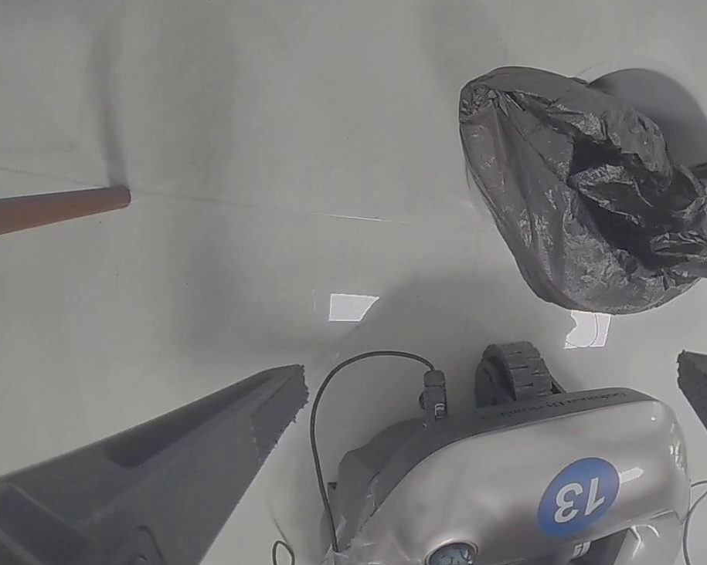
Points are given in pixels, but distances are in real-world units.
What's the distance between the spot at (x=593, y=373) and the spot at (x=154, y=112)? 74.2 centimetres
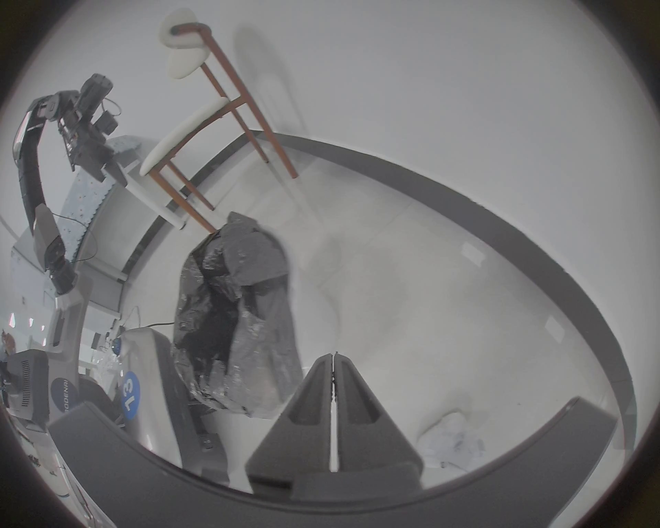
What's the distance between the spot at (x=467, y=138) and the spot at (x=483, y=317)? 32.3 centimetres
